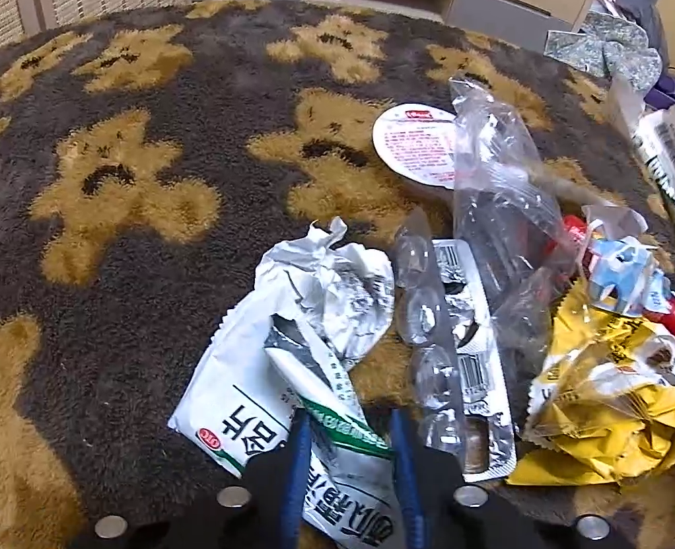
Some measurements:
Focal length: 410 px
<question>Now find how far the yellow wrapper @ [611, 415] is from the round lid @ [416, 141]. Answer in centimeters.</question>
<answer>16.7 cm</answer>
<question>Give an estimate of the distance between the blister pack @ [465, 354] and the bear-patterned blanket @ [89, 170]. Answer in centimeters.</question>
<answer>21.8 cm</answer>
<question>hey which is further back, the round lid @ [416, 141] or the blister pack @ [465, 354]</question>
<answer>the round lid</answer>
